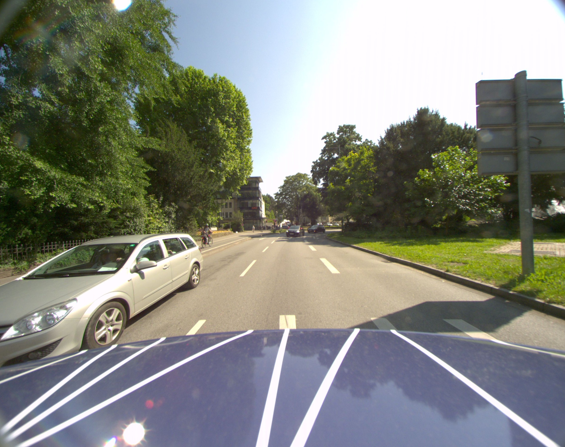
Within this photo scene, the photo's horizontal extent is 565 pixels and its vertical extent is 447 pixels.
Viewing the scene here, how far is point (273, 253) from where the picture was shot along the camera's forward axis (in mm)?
12447

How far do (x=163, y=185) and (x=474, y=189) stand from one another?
2560 centimetres

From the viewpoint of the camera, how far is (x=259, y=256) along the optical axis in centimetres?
1143

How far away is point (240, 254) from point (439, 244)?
1128 cm

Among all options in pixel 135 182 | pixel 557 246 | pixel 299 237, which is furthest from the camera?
pixel 299 237

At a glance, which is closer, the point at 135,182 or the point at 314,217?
the point at 135,182

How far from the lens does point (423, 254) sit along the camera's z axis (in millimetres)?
8741

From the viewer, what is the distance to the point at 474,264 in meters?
6.65

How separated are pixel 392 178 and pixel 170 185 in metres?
20.8

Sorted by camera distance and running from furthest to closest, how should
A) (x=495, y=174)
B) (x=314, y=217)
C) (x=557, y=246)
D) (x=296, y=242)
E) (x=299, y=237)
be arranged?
(x=314, y=217)
(x=299, y=237)
(x=296, y=242)
(x=557, y=246)
(x=495, y=174)

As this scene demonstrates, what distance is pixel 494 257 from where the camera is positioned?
23.0 ft

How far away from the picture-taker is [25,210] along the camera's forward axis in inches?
279

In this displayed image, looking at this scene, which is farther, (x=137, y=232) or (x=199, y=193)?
(x=199, y=193)

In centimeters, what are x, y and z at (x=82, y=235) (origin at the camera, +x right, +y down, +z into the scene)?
(-1030, 60, 1093)

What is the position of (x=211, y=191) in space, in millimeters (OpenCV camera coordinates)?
(-6476, -2846, 18995)

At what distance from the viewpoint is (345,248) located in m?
13.8

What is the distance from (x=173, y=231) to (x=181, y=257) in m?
13.6

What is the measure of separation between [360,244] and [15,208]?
1634cm

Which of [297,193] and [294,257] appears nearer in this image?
[294,257]

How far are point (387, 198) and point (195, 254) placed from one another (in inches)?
781

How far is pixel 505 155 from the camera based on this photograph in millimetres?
4943

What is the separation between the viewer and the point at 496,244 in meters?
10.2

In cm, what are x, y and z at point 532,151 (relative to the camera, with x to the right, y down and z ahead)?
(611, -175, 491)
